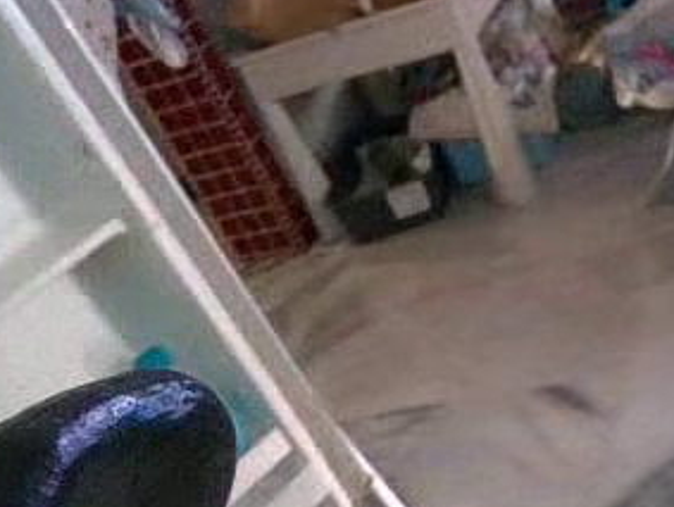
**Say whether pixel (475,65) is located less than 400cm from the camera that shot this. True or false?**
True

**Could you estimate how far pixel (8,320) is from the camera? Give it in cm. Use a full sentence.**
Pixel (8,320) appears at a camera distance of 71.8cm.

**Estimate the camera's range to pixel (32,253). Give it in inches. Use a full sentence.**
The camera is separated from pixel (32,253) by 27.2in.

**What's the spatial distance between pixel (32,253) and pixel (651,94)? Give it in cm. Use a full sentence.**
The distance from pixel (32,253) to pixel (651,94) is 101.6cm.

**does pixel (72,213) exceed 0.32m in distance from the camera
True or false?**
True

